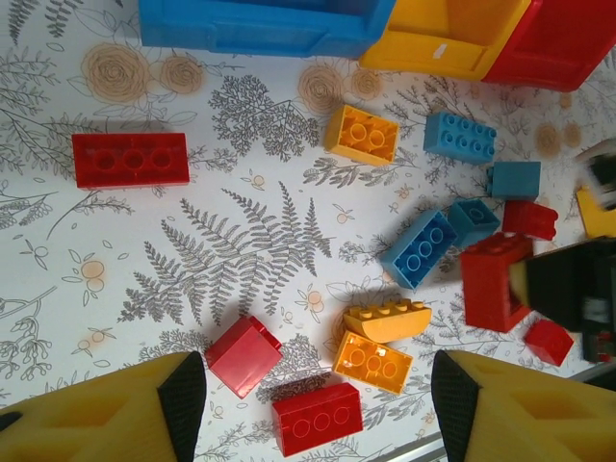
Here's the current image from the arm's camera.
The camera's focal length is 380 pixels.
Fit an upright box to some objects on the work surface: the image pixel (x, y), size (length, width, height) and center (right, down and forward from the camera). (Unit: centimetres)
- yellow toy brick: [360, 136], [5.3, 3.9, 3.3], [3.9, -7.1, 29.2] cm
- yellow toy brick: [391, 321], [6.4, 2.8, 3.2], [6.0, 6.9, 29.8] cm
- blue toy brick: [418, 250], [7.0, 3.9, 2.5], [9.0, 1.5, 31.4] cm
- blue toy brick: [449, 135], [6.3, 3.5, 2.4], [13.3, -8.0, 33.3] cm

